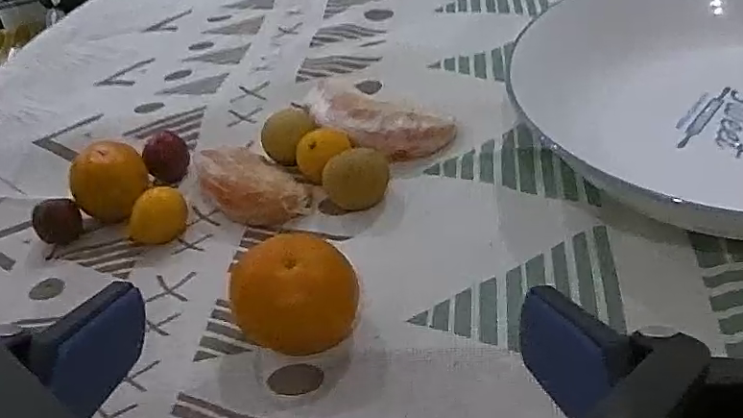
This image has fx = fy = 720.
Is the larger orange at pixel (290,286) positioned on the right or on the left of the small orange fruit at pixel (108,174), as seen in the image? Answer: right
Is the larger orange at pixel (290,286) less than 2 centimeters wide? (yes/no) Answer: no
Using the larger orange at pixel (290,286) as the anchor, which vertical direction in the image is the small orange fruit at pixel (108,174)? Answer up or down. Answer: up
